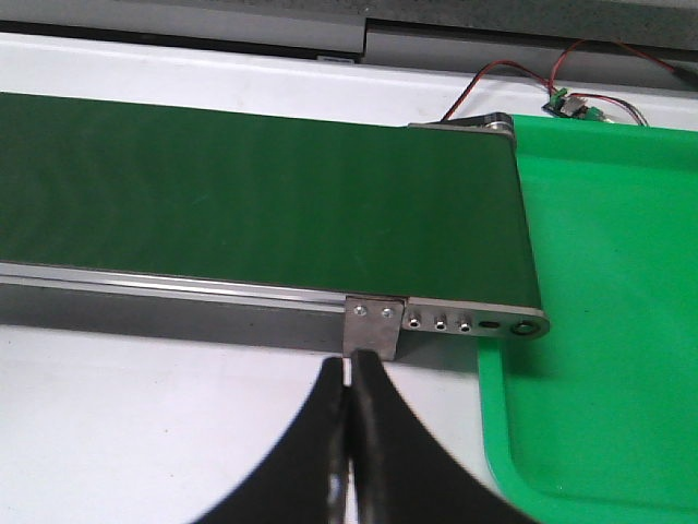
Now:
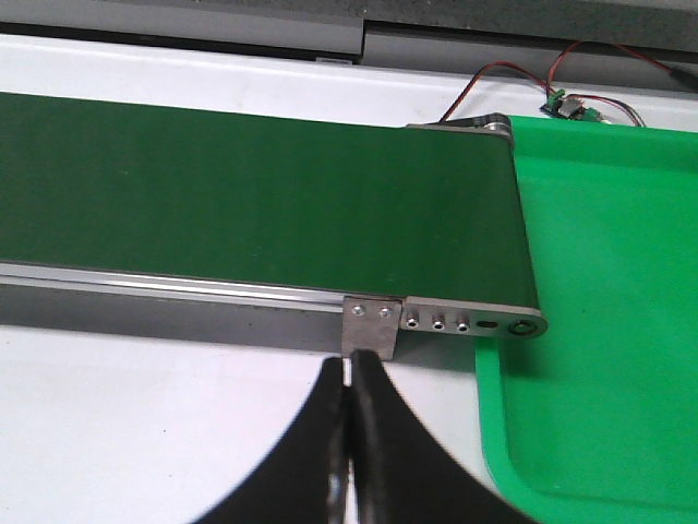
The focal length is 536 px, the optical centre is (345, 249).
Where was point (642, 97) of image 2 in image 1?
[645, 96]
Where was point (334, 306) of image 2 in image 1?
[336, 306]
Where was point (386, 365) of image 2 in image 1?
[387, 365]
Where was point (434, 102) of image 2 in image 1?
[436, 101]
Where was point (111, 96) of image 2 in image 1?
[113, 95]
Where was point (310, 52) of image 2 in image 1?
[311, 51]
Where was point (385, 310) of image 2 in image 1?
[387, 310]
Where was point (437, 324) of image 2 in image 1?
[439, 325]
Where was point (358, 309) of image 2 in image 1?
[360, 309]
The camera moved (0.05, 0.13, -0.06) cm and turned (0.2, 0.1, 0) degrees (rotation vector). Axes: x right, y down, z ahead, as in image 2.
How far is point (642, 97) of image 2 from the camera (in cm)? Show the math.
In image 1: (645, 96)
Lens distortion: small
Without the rotation = (645, 96) rotated by (-0.2, -0.1, 0) degrees = (643, 98)
Parallax in x = 643 − 642 = 1 px, too small to triangulate
Estimated depth ≈ 53.7 cm
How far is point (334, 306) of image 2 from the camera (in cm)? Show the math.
In image 1: (336, 306)
Lens distortion: small
Without the rotation = (336, 306) rotated by (-0.2, -0.1, 0) degrees = (335, 308)
Parallax in y = 308 − 306 = 2 px, too small to triangulate
Estimated depth ≈ 30.3 cm
